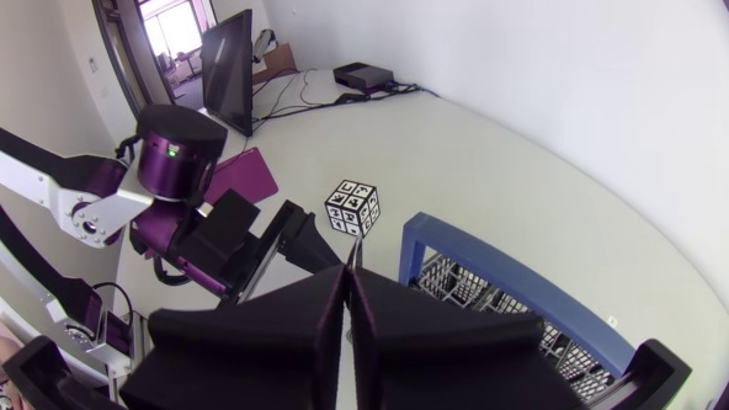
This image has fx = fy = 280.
which one closer to camera, the small cube at (352, 208) or the point at (296, 397)? -> The point at (296, 397)
Depth reading at the point at (586, 147) (centimeters)? -> About 44.5 centimetres
From the camera, how far is the point at (506, 351) (centimeters)? -> About 4.7 centimetres
What is the true 3D distance from the point at (186, 179) to the small cube at (352, 208) (centimeters)? -> About 26.4 centimetres
Report the depth value at the point at (345, 28). In centimeters, please. -> About 104.1 centimetres
Estimate depth: the point at (358, 225). In centimeters, please. -> About 42.1 centimetres
Which is further into the scene, the point at (334, 90) or the point at (186, 179)? -> The point at (334, 90)
Find the distance between the point at (506, 351) and the point at (345, 28). In centimeters, please. -> About 127.6 centimetres
